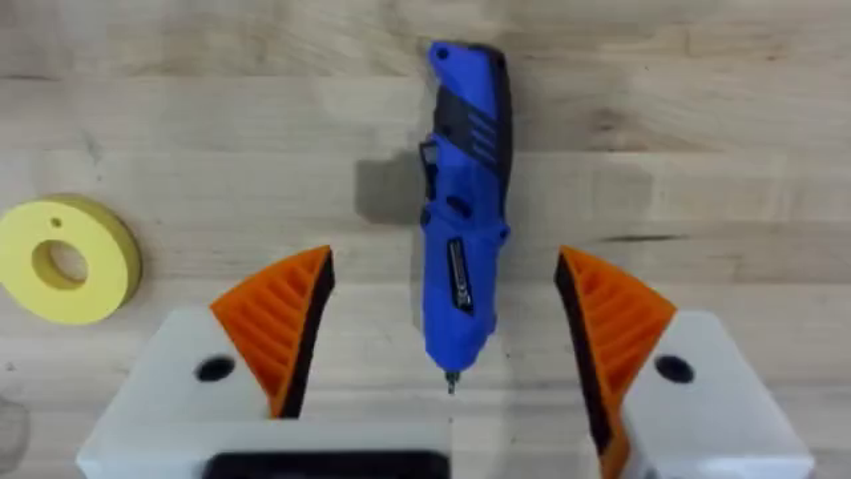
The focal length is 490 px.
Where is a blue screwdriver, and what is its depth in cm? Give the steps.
Position in the image: (466, 148)
Opposite edges: (466, 44), (466, 367)
Apparent span = 367 - 44 = 323 px
Real span ≈ 20.1 cm
Distance from the camera = focal length · real span / apparent span = 490 · 20.1 / 323 = 30.5 cm
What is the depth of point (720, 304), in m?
0.353
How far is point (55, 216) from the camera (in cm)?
31.5
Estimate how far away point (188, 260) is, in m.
0.342
